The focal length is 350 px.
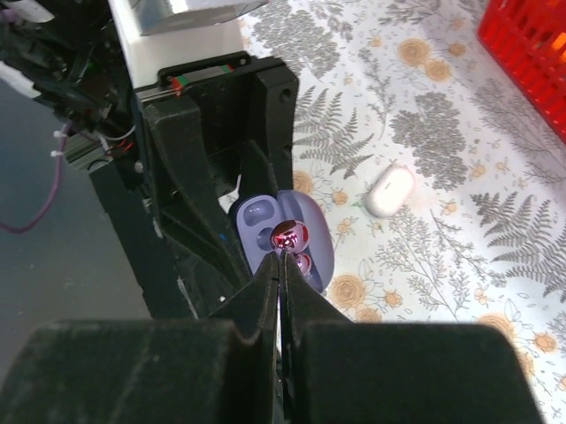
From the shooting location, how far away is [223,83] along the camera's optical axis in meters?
0.16

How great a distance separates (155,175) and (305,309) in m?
0.13

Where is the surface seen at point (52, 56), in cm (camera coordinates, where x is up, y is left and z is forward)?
(10.3, 14.9, 22.1)

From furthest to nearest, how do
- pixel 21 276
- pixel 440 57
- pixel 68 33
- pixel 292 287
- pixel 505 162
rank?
1. pixel 21 276
2. pixel 440 57
3. pixel 505 162
4. pixel 68 33
5. pixel 292 287

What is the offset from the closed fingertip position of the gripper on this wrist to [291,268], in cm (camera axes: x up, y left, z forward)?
(0.1, -0.4, -2.9)

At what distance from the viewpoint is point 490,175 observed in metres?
0.42

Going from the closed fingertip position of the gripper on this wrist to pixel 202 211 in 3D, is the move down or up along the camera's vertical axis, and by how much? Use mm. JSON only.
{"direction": "up", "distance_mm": 21}

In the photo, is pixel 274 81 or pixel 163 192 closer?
pixel 274 81

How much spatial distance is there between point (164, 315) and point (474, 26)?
21.98 inches

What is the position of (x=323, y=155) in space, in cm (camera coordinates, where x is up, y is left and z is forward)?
(8.0, -5.2, 45.5)

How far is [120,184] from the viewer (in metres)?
0.48

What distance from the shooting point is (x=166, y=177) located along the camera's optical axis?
0.18 m

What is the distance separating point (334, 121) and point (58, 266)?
16.87 inches

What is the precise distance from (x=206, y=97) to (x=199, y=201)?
0.166ft

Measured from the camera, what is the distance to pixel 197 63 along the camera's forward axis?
16.4 centimetres

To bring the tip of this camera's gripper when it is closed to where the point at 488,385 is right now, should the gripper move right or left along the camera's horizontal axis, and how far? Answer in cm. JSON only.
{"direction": "right", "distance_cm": 1.9}

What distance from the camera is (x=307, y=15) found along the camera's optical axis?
488mm

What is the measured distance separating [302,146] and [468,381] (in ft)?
1.45

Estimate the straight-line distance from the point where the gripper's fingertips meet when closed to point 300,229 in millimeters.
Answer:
16

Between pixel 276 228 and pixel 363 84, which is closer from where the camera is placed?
pixel 276 228

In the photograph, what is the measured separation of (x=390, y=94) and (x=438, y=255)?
216 mm

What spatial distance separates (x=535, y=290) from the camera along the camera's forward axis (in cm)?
40.0

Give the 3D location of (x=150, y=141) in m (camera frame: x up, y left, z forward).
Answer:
(0.034, 0.061, 0.160)

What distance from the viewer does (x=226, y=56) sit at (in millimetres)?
171

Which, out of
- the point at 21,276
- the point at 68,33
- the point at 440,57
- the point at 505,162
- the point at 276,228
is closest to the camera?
the point at 276,228

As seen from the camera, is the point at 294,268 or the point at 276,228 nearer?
the point at 294,268

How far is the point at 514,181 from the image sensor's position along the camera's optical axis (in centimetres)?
42.1
